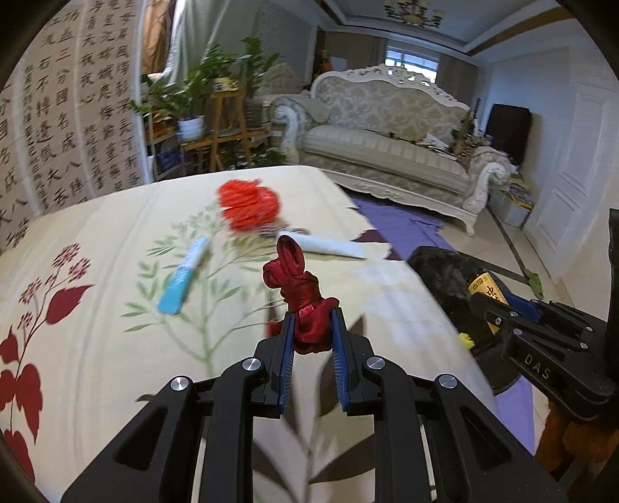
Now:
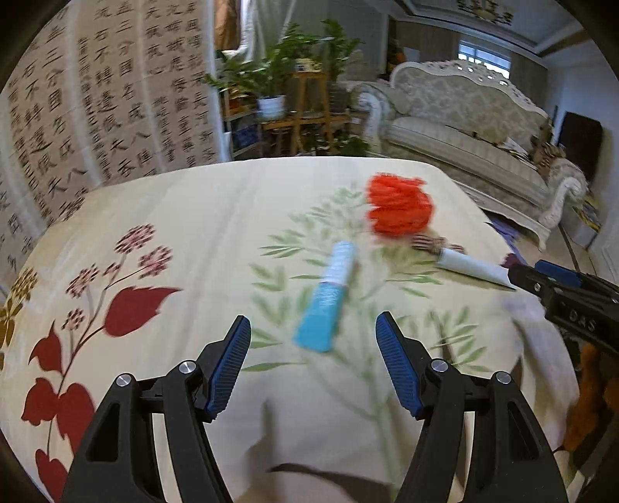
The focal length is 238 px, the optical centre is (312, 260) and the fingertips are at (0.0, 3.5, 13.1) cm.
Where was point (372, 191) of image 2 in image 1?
[221, 195]
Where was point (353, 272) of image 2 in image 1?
[202, 258]
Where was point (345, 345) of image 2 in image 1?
[190, 309]
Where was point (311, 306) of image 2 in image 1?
[169, 284]
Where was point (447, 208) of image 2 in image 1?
[310, 201]
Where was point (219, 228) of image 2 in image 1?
[123, 239]
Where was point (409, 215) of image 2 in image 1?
[253, 210]
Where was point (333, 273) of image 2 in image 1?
[187, 260]
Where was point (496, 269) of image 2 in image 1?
[344, 244]
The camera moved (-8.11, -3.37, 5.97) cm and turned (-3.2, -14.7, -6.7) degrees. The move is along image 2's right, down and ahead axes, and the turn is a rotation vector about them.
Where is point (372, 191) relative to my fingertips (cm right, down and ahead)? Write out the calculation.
Match in image 1: (221, 195)
Lens distortion: too large to triangulate
Depth ≈ 19.4 cm
Right of the camera ≈ 5.2 cm
Down from the camera ≈ -5.9 cm
Offset = (right, down, depth) - fingertips = (5.2, -5.9, 19.4) - (0.0, 3.5, 13.1) = (5.2, -9.4, 6.3) cm
Would the fingertips close on that exact spot? no
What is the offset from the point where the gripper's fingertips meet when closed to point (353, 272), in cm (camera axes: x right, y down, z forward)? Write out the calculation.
Match in image 1: (202, 258)
Lens distortion: too large to triangulate
Depth ≈ 19.3 cm
Right of the camera = (x - centre x) × depth / focal length = (353 - 312) × 19.3 / 238 = 3.3 cm
Down from the camera = (y - centre y) × depth / focal length = (272 - 260) × 19.3 / 238 = 1.0 cm
Offset = (right, down, depth) - fingertips = (3.3, 1.0, 19.3) - (0.0, 3.5, 13.1) = (3.3, -2.5, 6.2) cm
Would the fingertips close on that exact spot? no
